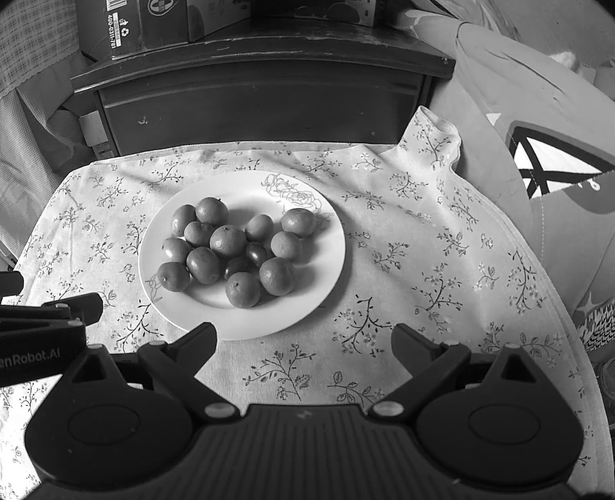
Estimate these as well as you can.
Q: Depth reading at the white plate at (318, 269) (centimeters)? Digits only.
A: 25.8
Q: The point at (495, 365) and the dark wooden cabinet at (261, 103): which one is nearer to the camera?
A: point at (495, 365)
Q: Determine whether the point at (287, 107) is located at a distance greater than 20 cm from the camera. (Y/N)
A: Y.
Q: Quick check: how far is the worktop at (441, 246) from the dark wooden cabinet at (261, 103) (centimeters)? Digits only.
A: 27.5
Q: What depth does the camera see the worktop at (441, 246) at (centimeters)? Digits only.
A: 29.2
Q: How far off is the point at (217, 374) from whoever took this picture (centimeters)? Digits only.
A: 20.6
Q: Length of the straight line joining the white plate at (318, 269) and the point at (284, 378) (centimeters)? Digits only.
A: 10.1
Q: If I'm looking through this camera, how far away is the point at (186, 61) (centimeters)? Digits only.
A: 24.3
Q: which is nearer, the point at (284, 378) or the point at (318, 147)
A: point at (284, 378)
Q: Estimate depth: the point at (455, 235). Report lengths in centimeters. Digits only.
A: 29.9
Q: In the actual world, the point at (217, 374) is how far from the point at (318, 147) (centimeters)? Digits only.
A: 30.9
